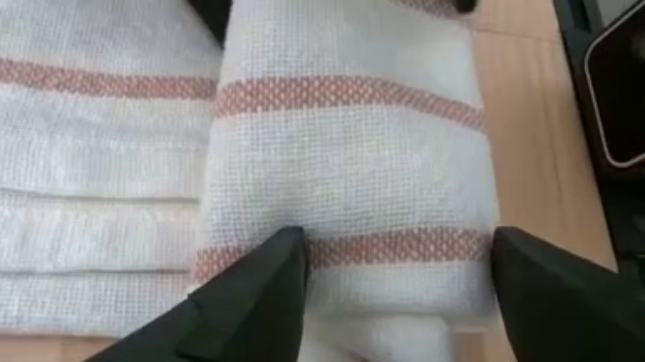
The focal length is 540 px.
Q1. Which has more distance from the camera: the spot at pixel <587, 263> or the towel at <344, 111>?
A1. The towel at <344, 111>.

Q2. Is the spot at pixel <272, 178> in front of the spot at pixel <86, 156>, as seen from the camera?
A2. Yes.

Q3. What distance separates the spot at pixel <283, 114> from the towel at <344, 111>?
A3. About 1.3 cm.

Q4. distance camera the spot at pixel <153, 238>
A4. About 13.1 cm.

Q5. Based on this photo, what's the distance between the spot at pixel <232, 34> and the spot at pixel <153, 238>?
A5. About 5.1 cm.

